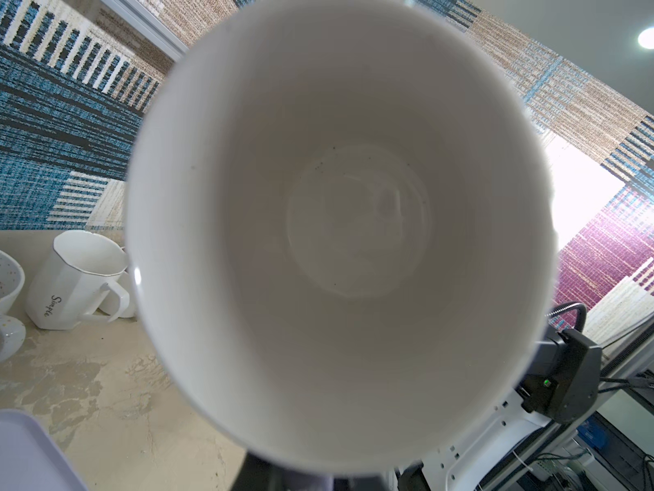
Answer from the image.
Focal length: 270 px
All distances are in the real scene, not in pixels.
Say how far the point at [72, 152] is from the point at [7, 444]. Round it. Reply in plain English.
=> The distance from the point at [72, 152] to the point at [7, 444] is 0.40 m.
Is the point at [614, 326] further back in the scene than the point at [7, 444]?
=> yes
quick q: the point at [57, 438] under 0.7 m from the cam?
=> yes
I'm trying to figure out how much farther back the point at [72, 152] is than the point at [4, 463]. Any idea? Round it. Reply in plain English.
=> The additional distance from the camera to the point at [72, 152], beyond the point at [4, 463], is 0.20 m.
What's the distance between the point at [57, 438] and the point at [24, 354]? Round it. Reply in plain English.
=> Measured in 3D, the distance from the point at [57, 438] to the point at [24, 354] is 0.11 m.
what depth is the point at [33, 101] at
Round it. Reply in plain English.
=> The distance from the camera to the point at [33, 101] is 0.37 m.
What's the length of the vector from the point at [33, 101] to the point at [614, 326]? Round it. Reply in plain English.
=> Measured point to point, the point at [33, 101] and the point at [614, 326] are 1.19 m apart.
